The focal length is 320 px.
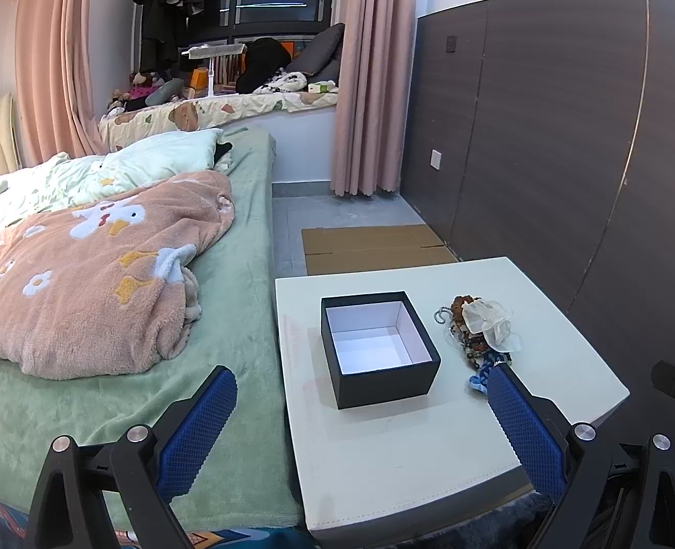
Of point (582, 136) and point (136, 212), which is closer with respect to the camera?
point (136, 212)

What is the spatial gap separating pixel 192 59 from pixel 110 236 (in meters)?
1.718

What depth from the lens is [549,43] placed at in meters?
0.623

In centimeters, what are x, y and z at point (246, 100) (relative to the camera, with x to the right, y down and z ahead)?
(-54.6, -100.7, 157.5)

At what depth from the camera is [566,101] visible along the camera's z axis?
645 millimetres

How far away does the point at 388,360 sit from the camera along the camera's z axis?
0.370 meters

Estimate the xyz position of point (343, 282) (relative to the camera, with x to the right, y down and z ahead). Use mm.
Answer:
(9, 12, 502)

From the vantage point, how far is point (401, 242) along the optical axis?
153.6cm

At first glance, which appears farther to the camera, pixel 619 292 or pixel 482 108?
pixel 482 108

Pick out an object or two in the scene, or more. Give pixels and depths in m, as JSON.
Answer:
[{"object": "bed", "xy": [236, 327], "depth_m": 0.413}, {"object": "black open box", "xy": [379, 348], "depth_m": 0.386}, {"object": "low white table", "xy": [426, 443], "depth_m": 0.277}]

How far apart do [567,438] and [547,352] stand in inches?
15.69

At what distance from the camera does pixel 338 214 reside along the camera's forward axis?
177.9 cm

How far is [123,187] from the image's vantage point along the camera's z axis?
748mm

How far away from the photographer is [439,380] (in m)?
0.346

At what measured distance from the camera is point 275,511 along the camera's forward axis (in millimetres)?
221

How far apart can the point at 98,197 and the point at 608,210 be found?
1.433 metres

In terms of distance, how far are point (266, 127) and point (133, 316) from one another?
165.3 centimetres

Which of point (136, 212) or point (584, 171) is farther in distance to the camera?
point (584, 171)
